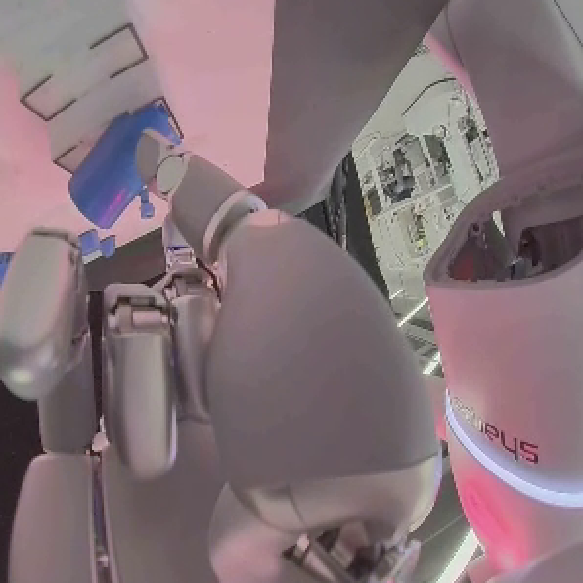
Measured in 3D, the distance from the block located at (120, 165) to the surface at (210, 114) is 7.8 cm.
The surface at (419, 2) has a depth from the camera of 12.3 cm.
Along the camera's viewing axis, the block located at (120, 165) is 9.5 cm out.
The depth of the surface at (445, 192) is 286.0 cm.
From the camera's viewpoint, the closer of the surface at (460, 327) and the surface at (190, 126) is the surface at (190, 126).
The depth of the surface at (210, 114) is 15.0 cm.
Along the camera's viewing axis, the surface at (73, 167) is 9.7 cm out.
